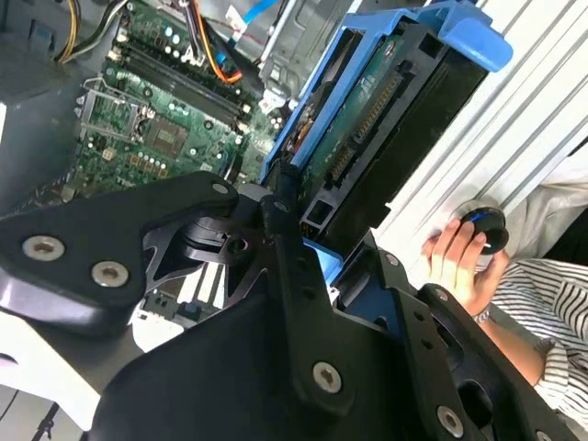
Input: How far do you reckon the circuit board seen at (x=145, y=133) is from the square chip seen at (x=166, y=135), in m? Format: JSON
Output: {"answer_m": 0.025}
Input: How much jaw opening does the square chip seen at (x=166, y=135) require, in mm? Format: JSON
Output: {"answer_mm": 41}
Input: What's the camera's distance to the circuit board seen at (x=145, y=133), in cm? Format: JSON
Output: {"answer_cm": 43.1}
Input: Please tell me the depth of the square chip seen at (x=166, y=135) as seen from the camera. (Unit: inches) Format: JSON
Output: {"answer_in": 17.0}
